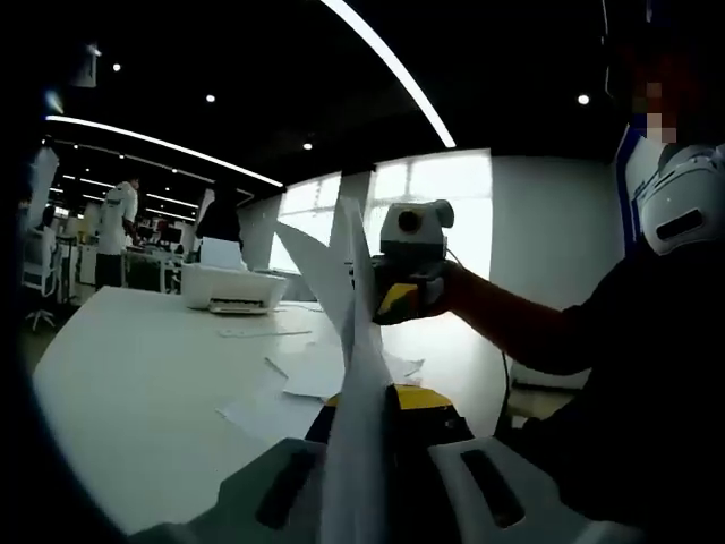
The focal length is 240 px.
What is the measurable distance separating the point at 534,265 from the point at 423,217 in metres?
2.430

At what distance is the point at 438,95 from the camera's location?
2.058 meters

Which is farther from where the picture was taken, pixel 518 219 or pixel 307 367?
pixel 518 219

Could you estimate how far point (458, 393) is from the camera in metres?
0.369

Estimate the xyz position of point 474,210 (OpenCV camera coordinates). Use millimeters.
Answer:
(1061, -723, 2557)

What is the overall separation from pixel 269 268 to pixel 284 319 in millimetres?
4192

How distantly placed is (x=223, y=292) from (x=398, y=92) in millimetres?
2651

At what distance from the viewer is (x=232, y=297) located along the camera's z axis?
30.49 inches

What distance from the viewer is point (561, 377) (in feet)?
6.016

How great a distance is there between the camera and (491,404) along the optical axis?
1.058 feet

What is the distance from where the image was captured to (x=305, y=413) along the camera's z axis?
25.7cm

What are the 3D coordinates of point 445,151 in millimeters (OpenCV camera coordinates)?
(832, -1589, 2767)

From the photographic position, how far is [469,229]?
101.25 inches

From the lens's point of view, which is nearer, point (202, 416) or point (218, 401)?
point (202, 416)

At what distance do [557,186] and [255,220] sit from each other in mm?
5903

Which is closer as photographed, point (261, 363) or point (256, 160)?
point (261, 363)

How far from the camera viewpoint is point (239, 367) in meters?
0.339

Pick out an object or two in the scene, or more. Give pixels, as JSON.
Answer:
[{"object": "raised paper", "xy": [357, 374]}, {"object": "window", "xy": [472, 204]}]
